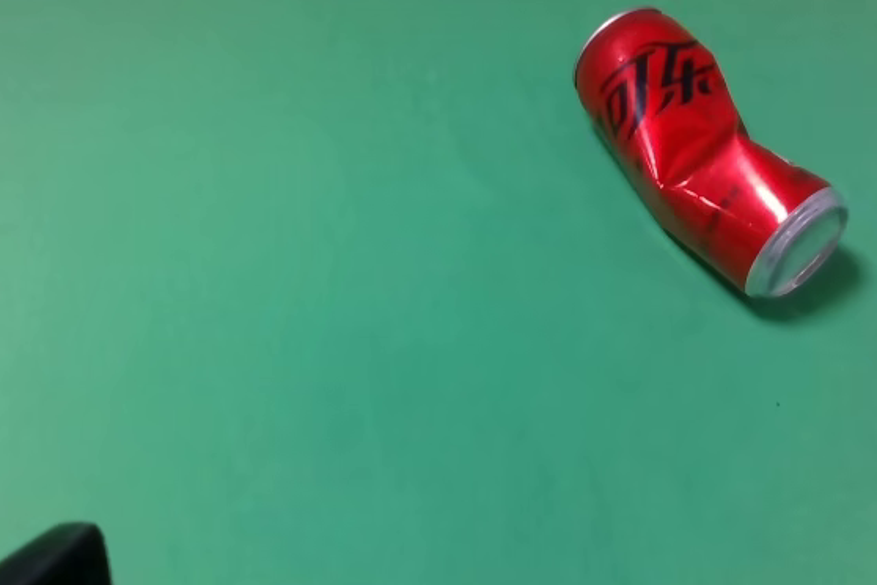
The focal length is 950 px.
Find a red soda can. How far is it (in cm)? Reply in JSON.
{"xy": [763, 219], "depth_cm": 37.3}
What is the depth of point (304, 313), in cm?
41.7
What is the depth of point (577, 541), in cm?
35.7
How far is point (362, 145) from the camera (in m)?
0.469
